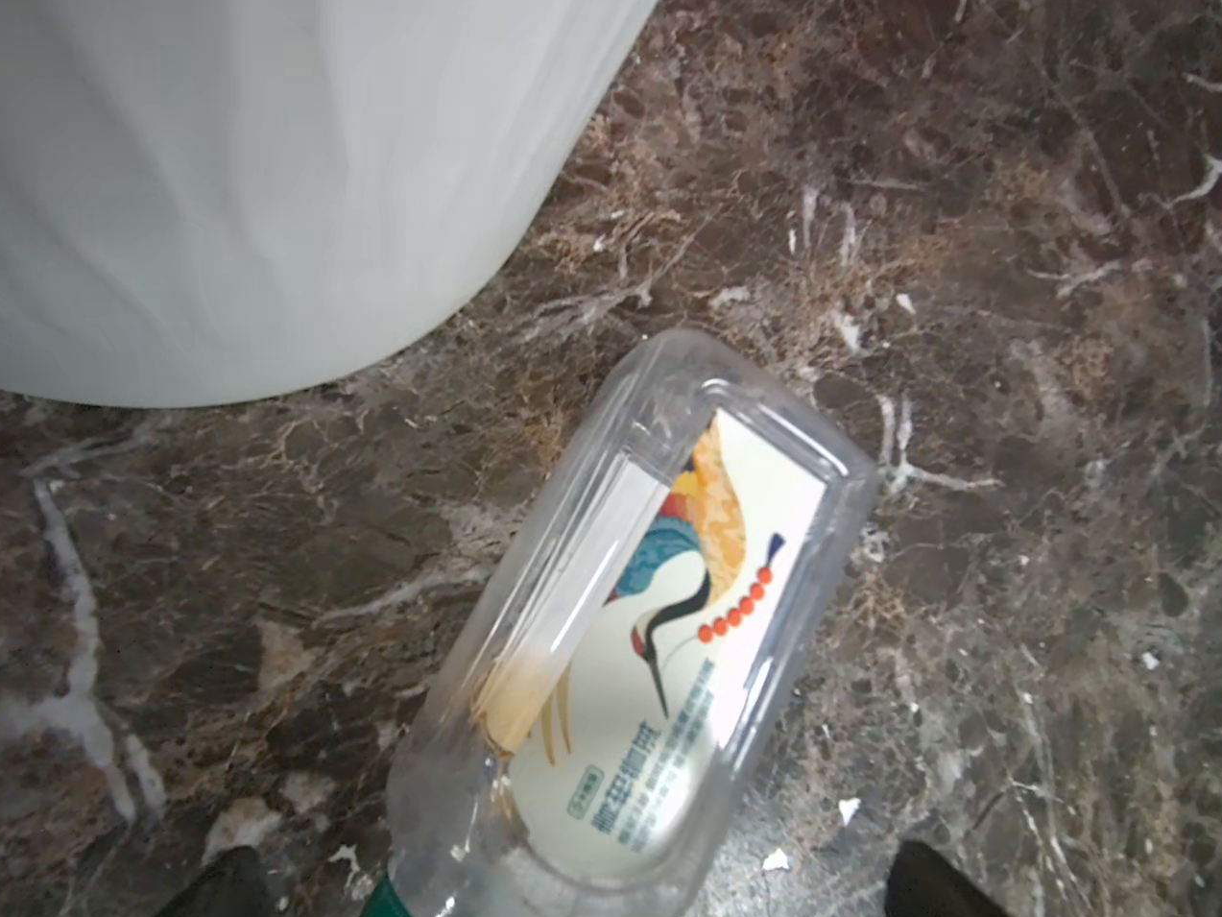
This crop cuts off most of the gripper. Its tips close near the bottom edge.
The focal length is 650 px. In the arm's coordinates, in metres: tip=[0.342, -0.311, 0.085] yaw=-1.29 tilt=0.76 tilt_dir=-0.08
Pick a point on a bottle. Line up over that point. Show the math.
Bottle: pixel (612, 683)
Spot straight below the gripper: (543, 863)
Error right in the picture ≈ 0.011 m
Error up in the picture ≈ 0.026 m
Picture right, in the arm's axes = (cos(yaw), sin(yaw)) = (cos(-1.29), sin(-1.29)) = (0.277, -0.961)
Picture up, in the arm's axes = (-sin(yaw), cos(yaw)) = (0.961, 0.277)
Move = error right * picture right + error up * picture up = 0.011 * (0.277, -0.961) + 0.026 * (0.961, 0.277) = (0.028, -0.003) m
Goal = tip + move = (0.342, -0.311) + (0.028, -0.003) = (0.370, -0.314) m
Distance to move = sqrt(0.028^2 + (-0.003)^2) = 0.028 m
Lined up to begin with (within 0.02 m)? 0.028 >= 0.02, so no
